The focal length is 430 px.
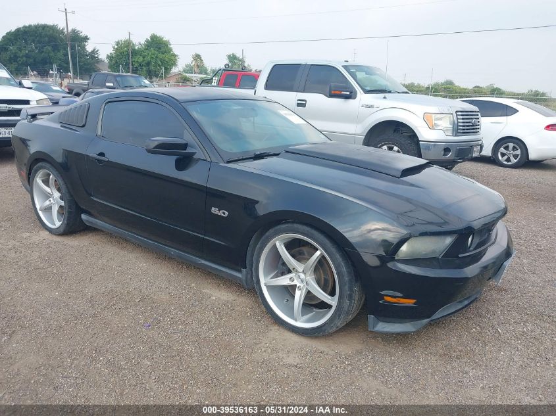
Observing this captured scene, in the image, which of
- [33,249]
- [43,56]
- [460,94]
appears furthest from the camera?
[43,56]

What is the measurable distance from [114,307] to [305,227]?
1545 mm

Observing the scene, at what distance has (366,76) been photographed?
24.3 ft

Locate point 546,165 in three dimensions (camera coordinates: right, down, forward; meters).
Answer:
(5.83, -0.91, 9.34)

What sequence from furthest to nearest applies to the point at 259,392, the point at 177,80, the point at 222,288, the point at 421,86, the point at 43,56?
the point at 43,56 > the point at 177,80 > the point at 421,86 > the point at 222,288 > the point at 259,392

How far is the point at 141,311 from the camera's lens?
120 inches

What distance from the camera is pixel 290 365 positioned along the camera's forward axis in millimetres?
2504

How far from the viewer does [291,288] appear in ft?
9.69

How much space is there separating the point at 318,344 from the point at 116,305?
1.50 m

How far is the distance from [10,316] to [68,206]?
4.72ft

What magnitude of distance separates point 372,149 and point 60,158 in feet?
9.51

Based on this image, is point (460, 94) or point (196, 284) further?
point (460, 94)

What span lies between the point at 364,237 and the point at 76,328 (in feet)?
6.42

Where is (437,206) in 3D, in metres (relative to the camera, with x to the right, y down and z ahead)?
(0.95, -0.01, 2.58)

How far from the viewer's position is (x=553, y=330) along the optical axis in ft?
9.37

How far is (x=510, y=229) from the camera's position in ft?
16.0

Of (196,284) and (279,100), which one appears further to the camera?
(279,100)

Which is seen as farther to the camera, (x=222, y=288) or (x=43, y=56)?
(x=43, y=56)

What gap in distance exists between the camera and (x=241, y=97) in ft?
12.9

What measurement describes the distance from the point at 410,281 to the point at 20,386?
219 centimetres

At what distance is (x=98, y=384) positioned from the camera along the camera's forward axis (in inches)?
91.4

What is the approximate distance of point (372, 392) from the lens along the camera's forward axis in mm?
2287

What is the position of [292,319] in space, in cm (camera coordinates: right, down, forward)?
(9, 73, 281)
